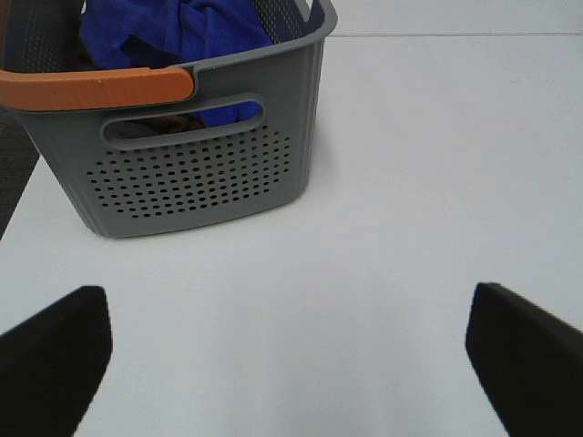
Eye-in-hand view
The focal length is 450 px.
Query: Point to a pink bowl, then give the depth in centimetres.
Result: I can't see the pink bowl here.
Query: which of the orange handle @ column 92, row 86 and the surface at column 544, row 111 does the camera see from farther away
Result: The surface at column 544, row 111.
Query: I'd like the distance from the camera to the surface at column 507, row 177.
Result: 50.0 cm.
